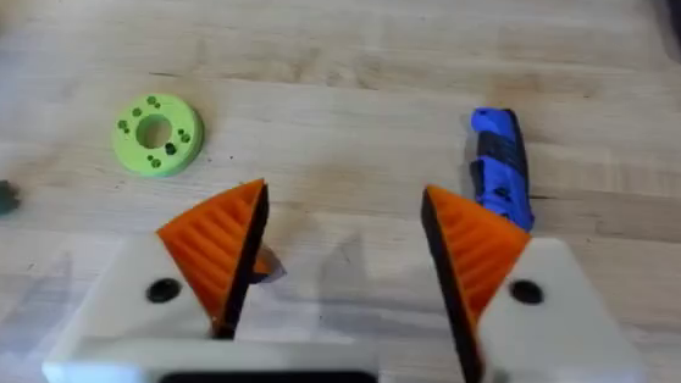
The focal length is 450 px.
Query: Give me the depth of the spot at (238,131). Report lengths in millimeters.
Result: approx. 479 millimeters
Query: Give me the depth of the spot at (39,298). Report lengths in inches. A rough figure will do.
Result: approx. 18 inches
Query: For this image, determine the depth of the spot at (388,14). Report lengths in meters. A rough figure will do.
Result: approx. 0.51 meters
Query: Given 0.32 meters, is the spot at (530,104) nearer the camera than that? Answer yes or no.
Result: no
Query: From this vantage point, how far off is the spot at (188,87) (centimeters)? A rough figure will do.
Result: approx. 49 centimeters
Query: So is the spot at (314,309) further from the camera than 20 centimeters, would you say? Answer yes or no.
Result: yes
